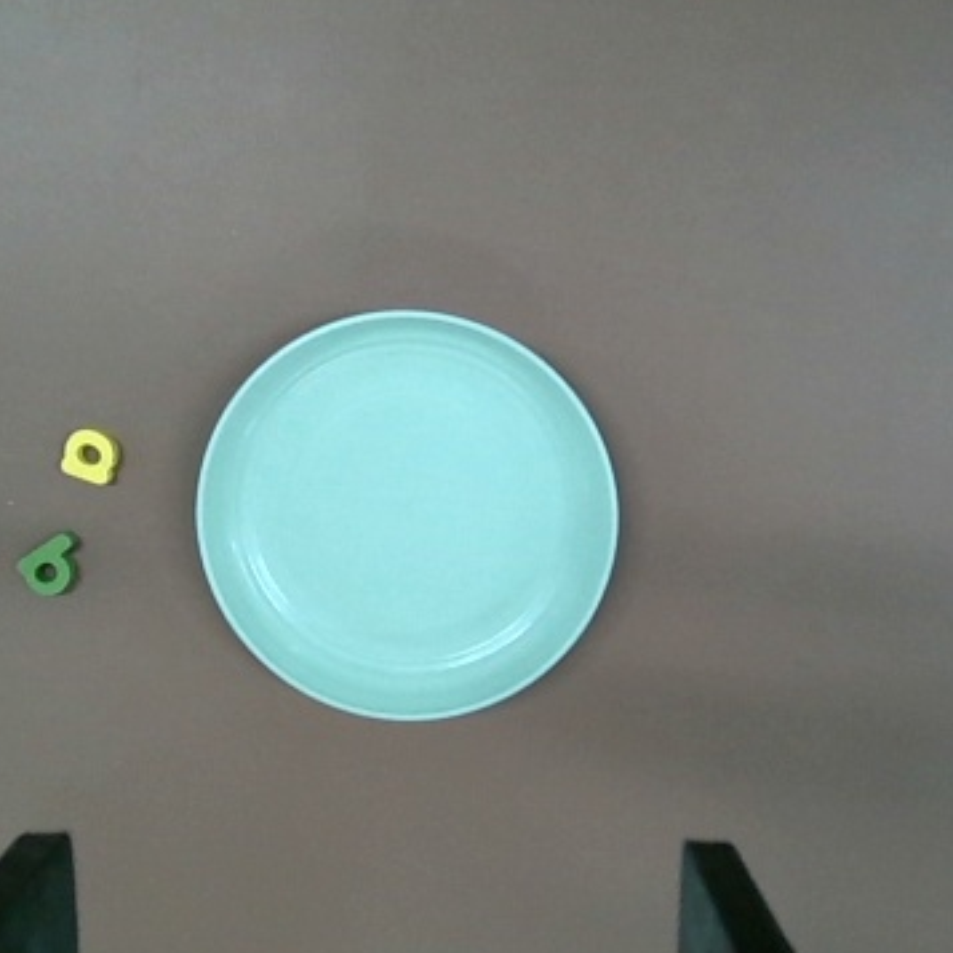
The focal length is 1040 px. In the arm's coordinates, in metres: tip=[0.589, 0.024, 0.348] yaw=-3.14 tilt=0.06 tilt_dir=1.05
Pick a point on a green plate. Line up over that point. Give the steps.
Green plate: pixel (409, 513)
Going straight down, the gripper lands at: (448, 489)
Error right in the picture: about -0.019 m
Error up in the picture: about -0.012 m
Picture right, in the arm's axes = (cos(yaw), sin(yaw)) = (cos(-3.14), sin(-3.14)) = (-1.000, -0.002)
Picture up, in the arm's axes = (-sin(yaw), cos(yaw)) = (0.002, -1.000)
Move = error right * picture right + error up * picture up = -0.019 * (-1.000, -0.002) + (-0.012) * (0.002, -1.000) = (0.019, 0.012) m
Target = tip + move = (0.589, 0.024) + (0.019, 0.012) = (0.608, 0.036) m
Distance to move = sqrt(0.019^2 + 0.012^2) = 0.022 m
Lined up before moving (within 0.02 m)? 0.022 >= 0.02, so no
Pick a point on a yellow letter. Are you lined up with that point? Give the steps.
Yellow letter: pixel (89, 455)
Going straight down, the gripper lands at: (448, 489)
Error right in the picture: about -0.178 m
Error up in the picture: about 0.017 m
Picture right, in the arm's axes = (cos(yaw), sin(yaw)) = (cos(-3.14), sin(-3.14)) = (-1.000, -0.002)
Picture up, in the arm's axes = (-sin(yaw), cos(yaw)) = (0.002, -1.000)
Move = error right * picture right + error up * picture up = -0.178 * (-1.000, -0.002) + 0.017 * (0.002, -1.000) = (0.178, -0.017) m
Target = tip + move = (0.589, 0.024) + (0.178, -0.017) = (0.767, 0.007) m
Distance to move = sqrt(0.178^2 + (-0.017)^2) = 0.179 m
Lined up (within 0.02 m)? 0.179 >= 0.02, so no
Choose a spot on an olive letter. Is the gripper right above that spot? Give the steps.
Olive letter: pixel (49, 564)
Going straight down, the gripper lands at: (448, 489)
Error right in the picture: about -0.200 m
Error up in the picture: about -0.037 m
Picture right, in the arm's axes = (cos(yaw), sin(yaw)) = (cos(-3.14), sin(-3.14)) = (-1.000, -0.002)
Picture up, in the arm's axes = (-sin(yaw), cos(yaw)) = (0.002, -1.000)
Move = error right * picture right + error up * picture up = -0.200 * (-1.000, -0.002) + (-0.037) * (0.002, -1.000) = (0.200, 0.037) m
Target = tip + move = (0.589, 0.024) + (0.200, 0.037) = (0.789, 0.061) m
Distance to move = sqrt(0.200^2 + 0.037^2) = 0.203 m
Lined up (within 0.02 m)? 0.203 >= 0.02, so no
